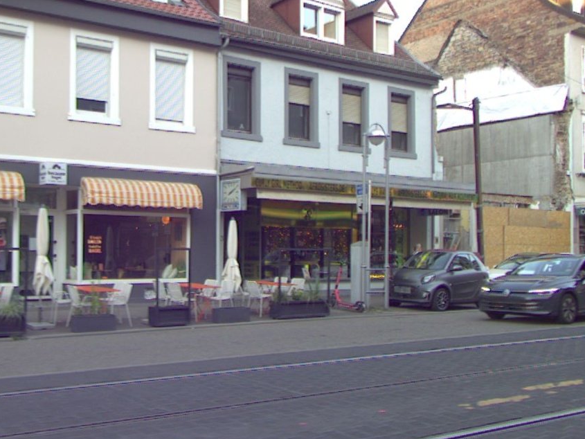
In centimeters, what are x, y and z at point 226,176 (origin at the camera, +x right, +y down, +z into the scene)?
(-184, -113, 1885)

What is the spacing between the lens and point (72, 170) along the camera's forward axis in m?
16.3

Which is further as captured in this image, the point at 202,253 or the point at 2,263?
the point at 202,253

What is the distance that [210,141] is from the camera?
19236 millimetres

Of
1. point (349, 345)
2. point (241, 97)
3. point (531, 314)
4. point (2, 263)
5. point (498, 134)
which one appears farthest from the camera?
point (498, 134)

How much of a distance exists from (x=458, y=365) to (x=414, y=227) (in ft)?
55.6

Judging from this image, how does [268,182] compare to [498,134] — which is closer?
[268,182]

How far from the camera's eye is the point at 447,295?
62.5 ft

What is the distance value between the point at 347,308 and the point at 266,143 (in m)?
5.96

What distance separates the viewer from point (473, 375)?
7956mm

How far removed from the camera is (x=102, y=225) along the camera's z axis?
2387 cm

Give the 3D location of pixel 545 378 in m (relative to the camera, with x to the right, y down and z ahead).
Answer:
(2.60, 1.62, 7.84)

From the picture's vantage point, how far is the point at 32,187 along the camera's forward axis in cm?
1776

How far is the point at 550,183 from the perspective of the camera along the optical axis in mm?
31333

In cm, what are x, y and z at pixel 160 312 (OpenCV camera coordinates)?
(-261, 177, 1328)

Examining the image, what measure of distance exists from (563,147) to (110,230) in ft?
63.5

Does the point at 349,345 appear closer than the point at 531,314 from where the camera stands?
Yes

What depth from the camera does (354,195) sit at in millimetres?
18619

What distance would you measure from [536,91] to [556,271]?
17453mm

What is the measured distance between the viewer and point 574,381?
7.71 metres

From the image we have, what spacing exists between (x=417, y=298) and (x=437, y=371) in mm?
10569

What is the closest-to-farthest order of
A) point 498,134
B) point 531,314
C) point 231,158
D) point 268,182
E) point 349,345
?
point 349,345
point 531,314
point 268,182
point 231,158
point 498,134

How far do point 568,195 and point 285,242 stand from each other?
50.3 ft
